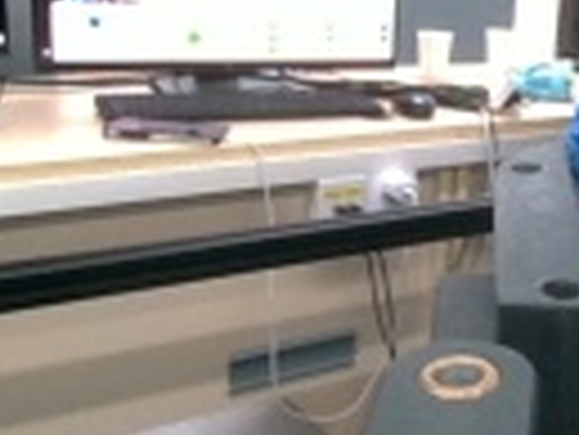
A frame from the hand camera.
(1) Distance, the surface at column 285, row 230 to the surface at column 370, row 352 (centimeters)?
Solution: 56.8 centimeters.
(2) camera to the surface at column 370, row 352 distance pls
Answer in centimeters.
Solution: 159.2 centimeters.
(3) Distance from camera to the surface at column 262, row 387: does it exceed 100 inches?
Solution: No.
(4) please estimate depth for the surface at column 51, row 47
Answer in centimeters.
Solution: 159.6 centimeters.
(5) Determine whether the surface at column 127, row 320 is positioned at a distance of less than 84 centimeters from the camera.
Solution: No.
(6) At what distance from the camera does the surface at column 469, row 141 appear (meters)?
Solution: 1.517 meters.
